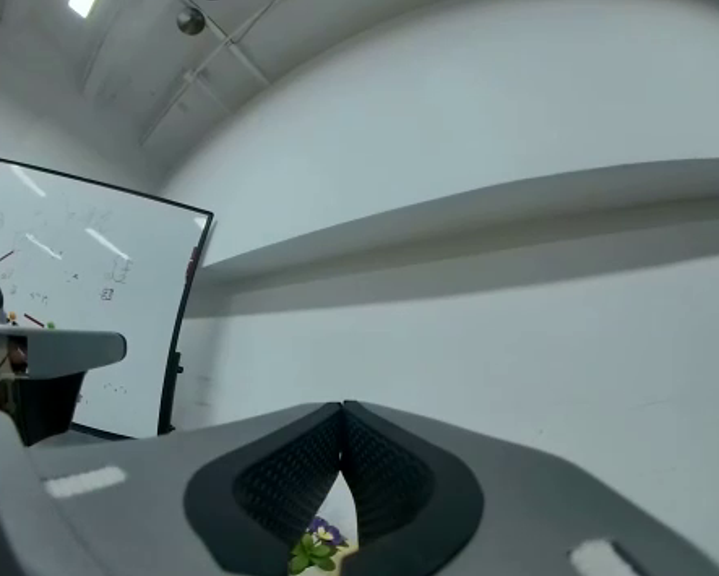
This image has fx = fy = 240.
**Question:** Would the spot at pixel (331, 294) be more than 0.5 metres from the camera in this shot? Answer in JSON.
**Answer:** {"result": true}

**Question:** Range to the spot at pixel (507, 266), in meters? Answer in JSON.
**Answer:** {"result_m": 0.501}

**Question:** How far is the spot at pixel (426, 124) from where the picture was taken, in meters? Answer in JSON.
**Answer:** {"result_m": 0.537}

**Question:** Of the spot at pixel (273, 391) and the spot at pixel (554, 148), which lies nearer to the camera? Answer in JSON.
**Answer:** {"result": "spot at pixel (554, 148)"}

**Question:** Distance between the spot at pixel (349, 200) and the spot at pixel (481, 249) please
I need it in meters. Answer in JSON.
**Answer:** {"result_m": 0.330}

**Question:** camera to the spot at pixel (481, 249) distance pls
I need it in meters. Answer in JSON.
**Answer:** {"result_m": 0.542}

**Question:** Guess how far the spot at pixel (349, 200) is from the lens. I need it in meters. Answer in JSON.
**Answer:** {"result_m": 0.556}

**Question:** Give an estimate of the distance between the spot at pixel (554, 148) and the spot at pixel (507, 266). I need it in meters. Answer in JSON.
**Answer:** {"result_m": 0.263}

